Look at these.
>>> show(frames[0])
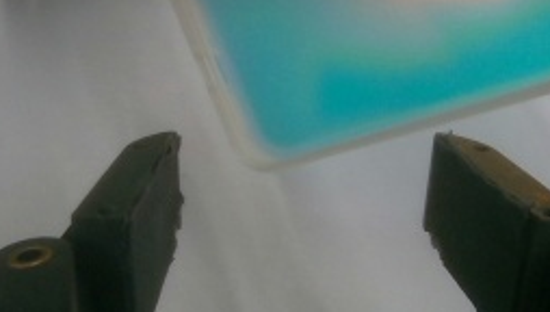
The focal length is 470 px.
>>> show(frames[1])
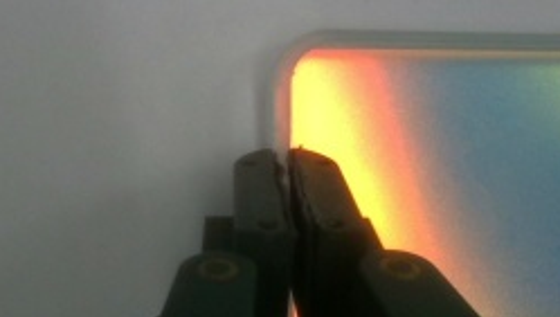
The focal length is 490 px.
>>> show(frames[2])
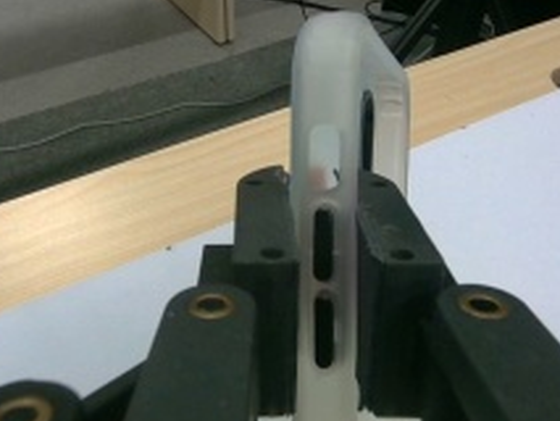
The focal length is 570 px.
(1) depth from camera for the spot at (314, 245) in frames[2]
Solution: 92 millimeters.
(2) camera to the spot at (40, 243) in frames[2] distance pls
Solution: 320 millimeters.
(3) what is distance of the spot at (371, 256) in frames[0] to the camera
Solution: 198 millimeters.
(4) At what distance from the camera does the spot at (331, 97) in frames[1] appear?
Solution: 97 millimeters.
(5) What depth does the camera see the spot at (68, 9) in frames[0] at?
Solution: 234 millimeters.
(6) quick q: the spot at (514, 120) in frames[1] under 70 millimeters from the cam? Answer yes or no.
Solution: No.
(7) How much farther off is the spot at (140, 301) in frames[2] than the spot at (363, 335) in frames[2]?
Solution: 184 millimeters.
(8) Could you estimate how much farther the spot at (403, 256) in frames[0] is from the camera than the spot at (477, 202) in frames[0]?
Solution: 110 millimeters.
